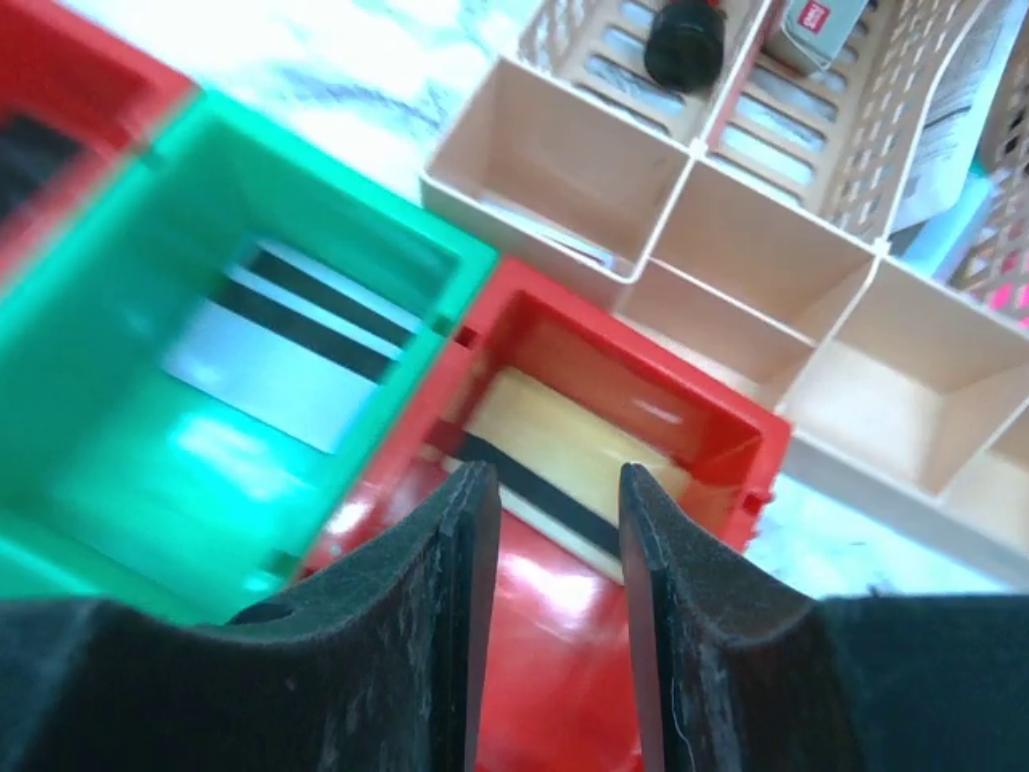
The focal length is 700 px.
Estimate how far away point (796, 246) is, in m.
0.272
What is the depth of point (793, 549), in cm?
31.2
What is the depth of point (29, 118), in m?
0.297
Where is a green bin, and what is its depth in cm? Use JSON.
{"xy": [139, 433], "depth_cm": 26.9}
